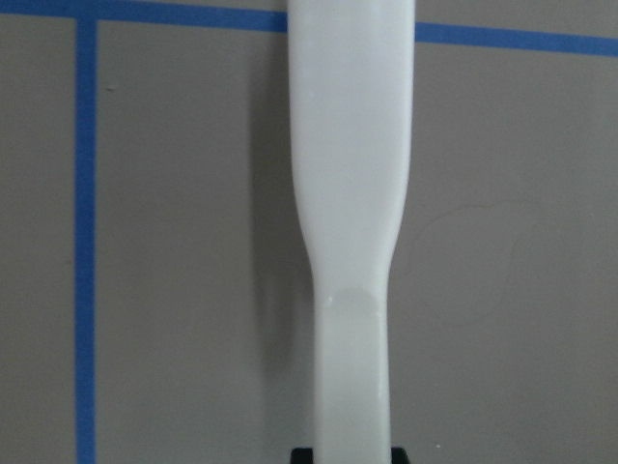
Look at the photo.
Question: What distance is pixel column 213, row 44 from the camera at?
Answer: I'd say 8.9 inches.

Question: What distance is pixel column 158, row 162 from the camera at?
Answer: I'd say 9.0 inches.

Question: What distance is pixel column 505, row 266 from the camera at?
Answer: I'd say 10.2 inches.

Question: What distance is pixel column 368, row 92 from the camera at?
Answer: I'd say 6.7 inches.

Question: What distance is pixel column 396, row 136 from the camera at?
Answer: I'd say 6.8 inches.

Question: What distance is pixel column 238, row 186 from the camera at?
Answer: I'd say 9.3 inches.

